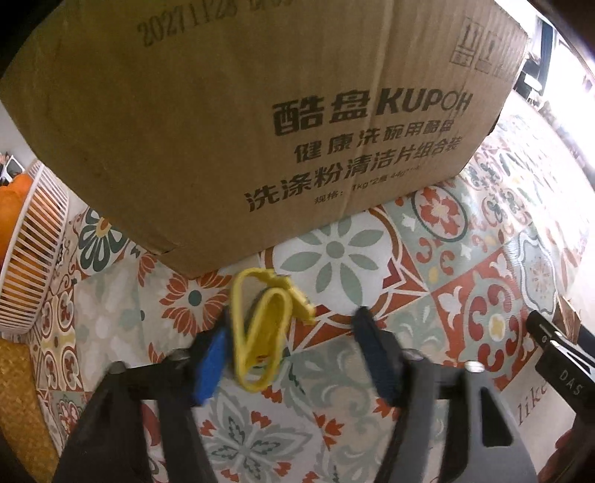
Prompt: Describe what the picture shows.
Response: A black gripper is positioned around a yellow looped plastic item on a colourful tile-patterned surface, with a printed cardboard box behind it and a white basket off to the left.

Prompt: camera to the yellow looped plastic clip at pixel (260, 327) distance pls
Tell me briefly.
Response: Around 11.5 cm.

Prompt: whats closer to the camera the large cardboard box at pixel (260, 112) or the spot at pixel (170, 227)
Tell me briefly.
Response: Closer: the large cardboard box at pixel (260, 112)

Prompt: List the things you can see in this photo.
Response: A cardboard box, a yellow looped plastic clip, black gripper fingers, a white slatted basket with something orange in it, and a patterned tile-print surface are in view.

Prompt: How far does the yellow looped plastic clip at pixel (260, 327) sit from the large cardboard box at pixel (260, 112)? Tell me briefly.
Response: Best guess: 9.9 cm.

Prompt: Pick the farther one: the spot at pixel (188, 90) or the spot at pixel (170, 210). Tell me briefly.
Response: The spot at pixel (170, 210) is further.

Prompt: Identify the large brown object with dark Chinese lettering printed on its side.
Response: It is a cardboard box.

